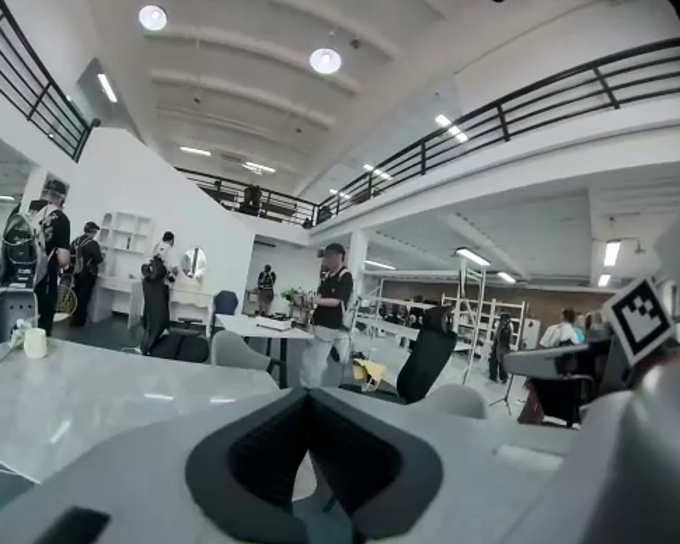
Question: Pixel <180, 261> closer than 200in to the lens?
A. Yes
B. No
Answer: A.

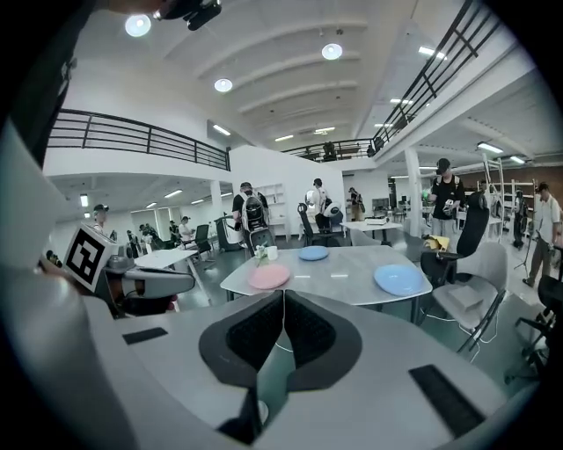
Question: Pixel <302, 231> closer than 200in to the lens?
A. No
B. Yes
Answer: B.

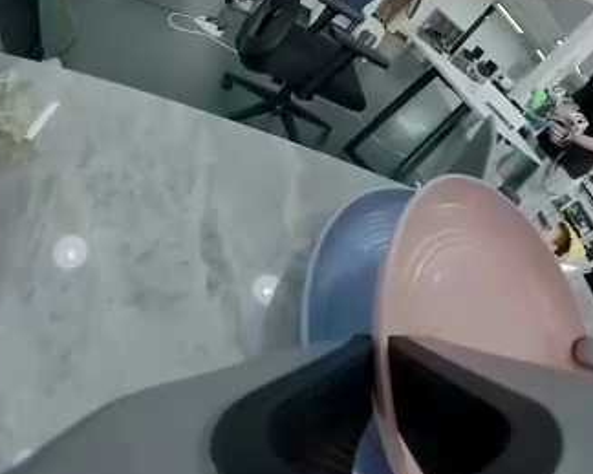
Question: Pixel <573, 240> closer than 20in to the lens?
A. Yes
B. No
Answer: B.

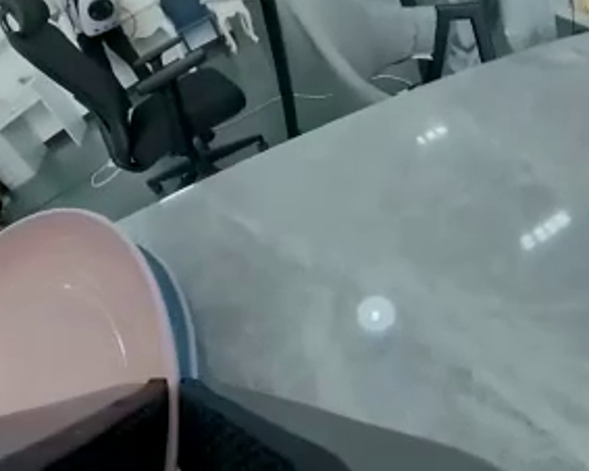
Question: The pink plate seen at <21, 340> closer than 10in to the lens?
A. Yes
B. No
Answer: A.

